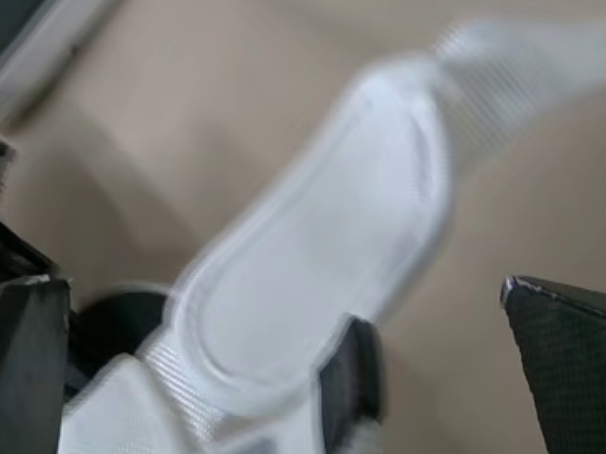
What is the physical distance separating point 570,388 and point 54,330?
71 mm

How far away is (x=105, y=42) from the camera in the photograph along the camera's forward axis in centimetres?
33.9

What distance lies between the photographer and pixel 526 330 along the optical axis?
98 millimetres

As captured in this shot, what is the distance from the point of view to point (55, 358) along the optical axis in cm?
9.2

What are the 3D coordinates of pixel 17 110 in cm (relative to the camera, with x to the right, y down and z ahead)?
(-16.3, -6.7, 35.6)

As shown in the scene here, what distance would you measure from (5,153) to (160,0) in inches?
5.29

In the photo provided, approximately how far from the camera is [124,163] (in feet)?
0.967

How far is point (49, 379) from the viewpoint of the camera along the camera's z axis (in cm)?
8.7

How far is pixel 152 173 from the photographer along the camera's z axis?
0.279m

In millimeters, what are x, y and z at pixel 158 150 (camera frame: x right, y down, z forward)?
(-63, -34, 282)

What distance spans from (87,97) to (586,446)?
1.000 feet

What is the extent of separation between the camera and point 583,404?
8.5 centimetres

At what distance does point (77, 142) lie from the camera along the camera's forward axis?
0.325 m

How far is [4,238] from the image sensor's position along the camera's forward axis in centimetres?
24.2

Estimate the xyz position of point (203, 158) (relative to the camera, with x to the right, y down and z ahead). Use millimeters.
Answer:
(-40, -27, 261)
